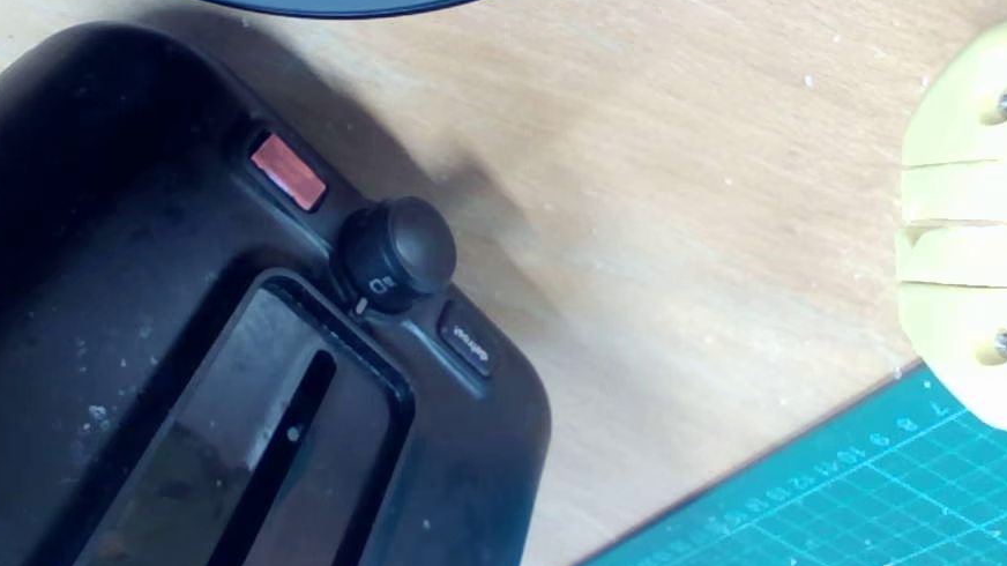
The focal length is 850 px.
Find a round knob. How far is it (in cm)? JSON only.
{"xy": [394, 254], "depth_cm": 27.9}
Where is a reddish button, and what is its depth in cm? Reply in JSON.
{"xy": [288, 172], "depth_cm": 28.5}
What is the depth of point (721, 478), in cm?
41.0
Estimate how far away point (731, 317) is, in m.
0.343
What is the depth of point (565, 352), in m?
0.390
